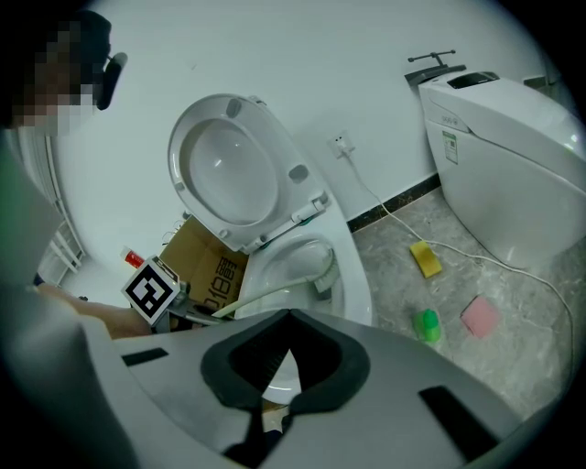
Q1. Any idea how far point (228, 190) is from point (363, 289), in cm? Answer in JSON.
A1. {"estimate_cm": 37.9}

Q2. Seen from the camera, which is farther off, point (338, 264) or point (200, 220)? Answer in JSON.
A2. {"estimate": "point (200, 220)"}

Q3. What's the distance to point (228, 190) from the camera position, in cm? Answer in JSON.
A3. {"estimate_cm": 34.3}

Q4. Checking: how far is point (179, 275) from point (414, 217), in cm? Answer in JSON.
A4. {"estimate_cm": 98.0}

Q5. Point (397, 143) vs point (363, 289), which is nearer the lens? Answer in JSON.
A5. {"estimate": "point (363, 289)"}

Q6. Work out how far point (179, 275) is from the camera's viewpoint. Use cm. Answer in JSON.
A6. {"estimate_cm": 35.1}

